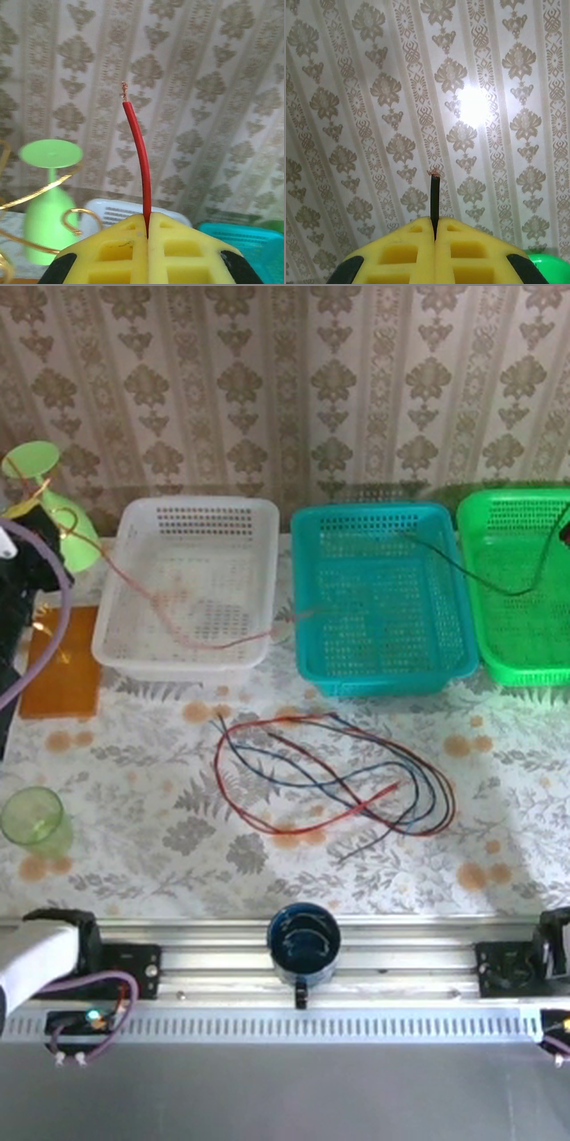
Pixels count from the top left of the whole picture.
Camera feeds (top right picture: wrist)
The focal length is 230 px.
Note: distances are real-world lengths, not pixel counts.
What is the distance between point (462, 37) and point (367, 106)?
24.6 cm

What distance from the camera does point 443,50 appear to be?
0.467 meters

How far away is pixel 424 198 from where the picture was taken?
564mm

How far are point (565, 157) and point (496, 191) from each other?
0.173 metres

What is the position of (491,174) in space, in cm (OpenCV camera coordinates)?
(14.7, 7.5, 53.7)

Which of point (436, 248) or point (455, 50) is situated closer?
point (436, 248)

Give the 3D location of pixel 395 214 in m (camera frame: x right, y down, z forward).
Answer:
(-0.081, 0.180, 0.579)

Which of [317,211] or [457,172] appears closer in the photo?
[457,172]

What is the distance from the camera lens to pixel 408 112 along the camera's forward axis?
506mm

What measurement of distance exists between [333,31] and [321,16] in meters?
0.035

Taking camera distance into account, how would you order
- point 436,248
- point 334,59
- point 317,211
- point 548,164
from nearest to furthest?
1. point 436,248
2. point 334,59
3. point 548,164
4. point 317,211

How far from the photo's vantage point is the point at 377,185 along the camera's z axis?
56.0 cm

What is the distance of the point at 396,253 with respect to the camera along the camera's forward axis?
0.237ft

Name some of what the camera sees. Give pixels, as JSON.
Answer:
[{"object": "black cable", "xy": [435, 198]}]

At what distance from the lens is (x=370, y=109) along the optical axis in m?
0.508

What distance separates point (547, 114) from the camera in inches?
19.38

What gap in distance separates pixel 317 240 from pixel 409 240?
0.655m

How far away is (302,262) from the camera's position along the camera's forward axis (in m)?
0.635
